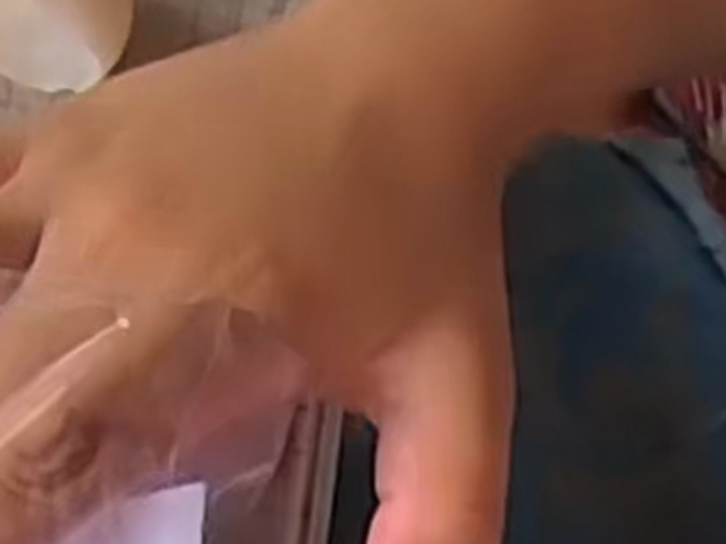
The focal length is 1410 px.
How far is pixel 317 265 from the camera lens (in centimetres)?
22.5

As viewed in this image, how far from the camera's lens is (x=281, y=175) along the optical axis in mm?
234

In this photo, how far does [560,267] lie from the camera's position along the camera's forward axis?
38.4 cm

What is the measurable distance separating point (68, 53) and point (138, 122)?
0.053 m

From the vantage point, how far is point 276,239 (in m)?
0.224

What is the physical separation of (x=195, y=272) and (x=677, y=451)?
7.85 inches

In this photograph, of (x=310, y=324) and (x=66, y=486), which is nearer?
(x=66, y=486)

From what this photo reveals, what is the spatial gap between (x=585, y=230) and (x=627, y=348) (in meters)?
0.035

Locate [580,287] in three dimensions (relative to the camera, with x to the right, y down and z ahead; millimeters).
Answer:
(59, 4, 384)

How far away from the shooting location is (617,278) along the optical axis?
389 millimetres

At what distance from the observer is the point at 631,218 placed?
0.403m

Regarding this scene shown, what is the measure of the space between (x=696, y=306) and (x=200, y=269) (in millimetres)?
211

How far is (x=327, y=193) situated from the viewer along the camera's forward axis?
0.773 feet

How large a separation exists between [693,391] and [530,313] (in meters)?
0.048

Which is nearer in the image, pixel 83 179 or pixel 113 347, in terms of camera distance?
pixel 113 347

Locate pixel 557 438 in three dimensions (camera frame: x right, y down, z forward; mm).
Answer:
(50, 43, 370)

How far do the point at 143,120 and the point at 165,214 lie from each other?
26 millimetres

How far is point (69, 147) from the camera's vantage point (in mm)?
237

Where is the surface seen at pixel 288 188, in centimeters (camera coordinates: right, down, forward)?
(-1.2, -1.4, 23.3)

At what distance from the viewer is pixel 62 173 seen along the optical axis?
0.762 feet

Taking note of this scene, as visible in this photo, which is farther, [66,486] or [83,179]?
[83,179]
